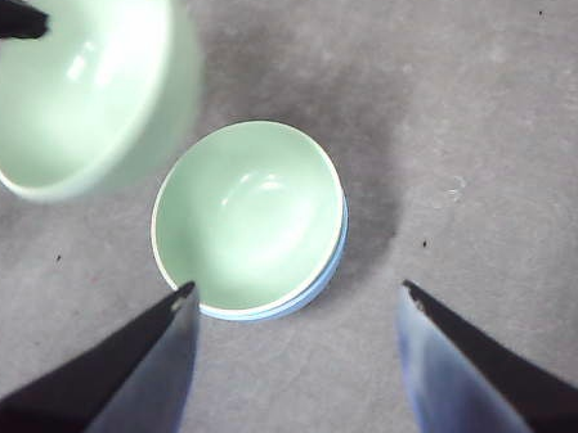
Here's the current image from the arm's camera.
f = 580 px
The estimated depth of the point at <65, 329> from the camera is 0.461 m.
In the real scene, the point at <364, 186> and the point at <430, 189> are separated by 0.050 m, point to point.
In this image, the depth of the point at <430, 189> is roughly 0.437 m.
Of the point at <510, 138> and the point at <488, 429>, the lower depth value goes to the point at <488, 429>.
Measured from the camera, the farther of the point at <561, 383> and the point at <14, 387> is the point at <14, 387>.
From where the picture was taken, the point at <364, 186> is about 0.453 m away.
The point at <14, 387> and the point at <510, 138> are 0.419 m apart.
